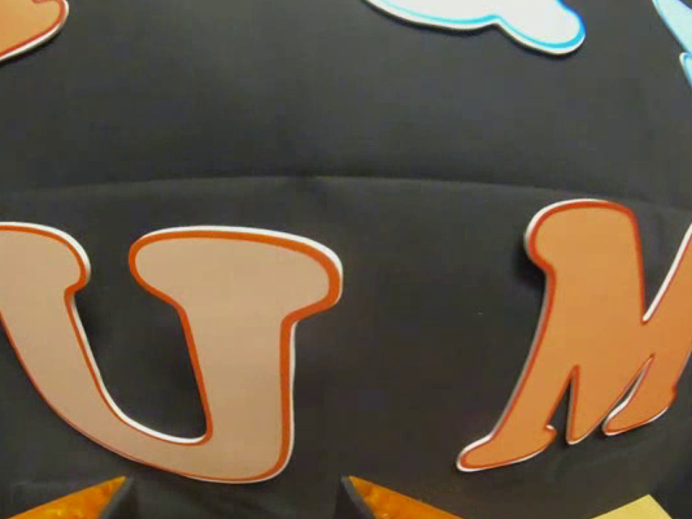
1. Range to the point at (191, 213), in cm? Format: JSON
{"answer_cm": 28.6}
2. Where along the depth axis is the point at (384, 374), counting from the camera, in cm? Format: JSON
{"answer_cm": 33.8}
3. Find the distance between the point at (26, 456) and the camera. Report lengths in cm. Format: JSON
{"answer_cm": 32.3}
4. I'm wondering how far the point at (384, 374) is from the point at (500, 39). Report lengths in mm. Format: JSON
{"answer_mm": 348}
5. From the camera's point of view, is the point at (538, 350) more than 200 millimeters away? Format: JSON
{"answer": true}
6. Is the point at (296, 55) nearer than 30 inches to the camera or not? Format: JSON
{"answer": true}
